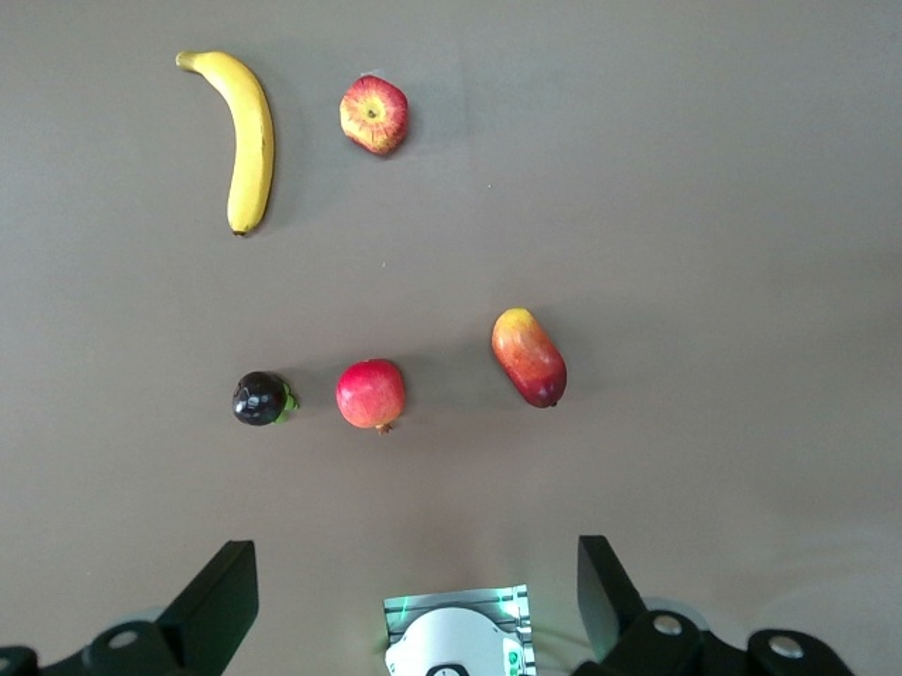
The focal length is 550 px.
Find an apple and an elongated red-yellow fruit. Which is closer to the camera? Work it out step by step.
Apple: at (374, 104), depth: about 53.7 cm
Elongated red-yellow fruit: at (527, 355), depth: about 60.2 cm
Compare the depths: 53.7 < 60.2
Closer to the camera: apple
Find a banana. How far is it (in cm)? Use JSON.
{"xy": [223, 71], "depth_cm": 55.5}
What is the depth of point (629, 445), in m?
0.69
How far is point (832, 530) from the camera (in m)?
0.72
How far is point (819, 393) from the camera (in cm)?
66.7
